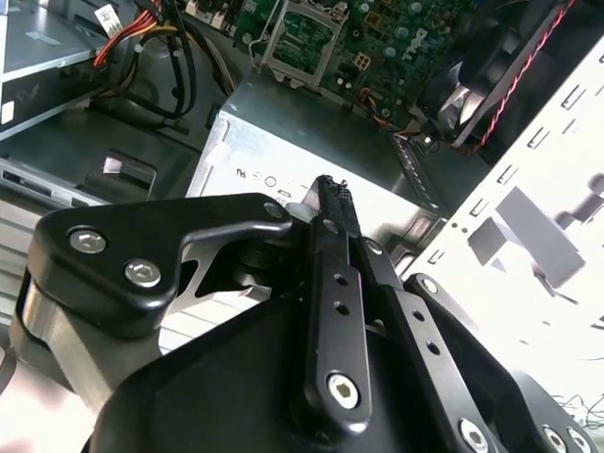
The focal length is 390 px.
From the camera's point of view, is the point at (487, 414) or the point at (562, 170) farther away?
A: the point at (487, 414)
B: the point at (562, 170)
B
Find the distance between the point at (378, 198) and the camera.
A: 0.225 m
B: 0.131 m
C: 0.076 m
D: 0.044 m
A
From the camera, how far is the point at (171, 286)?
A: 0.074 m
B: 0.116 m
A
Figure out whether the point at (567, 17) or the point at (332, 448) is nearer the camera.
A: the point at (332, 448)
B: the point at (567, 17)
A
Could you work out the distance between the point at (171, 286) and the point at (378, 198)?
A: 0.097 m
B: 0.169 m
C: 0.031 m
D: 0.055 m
B
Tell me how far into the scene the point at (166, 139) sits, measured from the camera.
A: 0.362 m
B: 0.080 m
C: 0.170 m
A
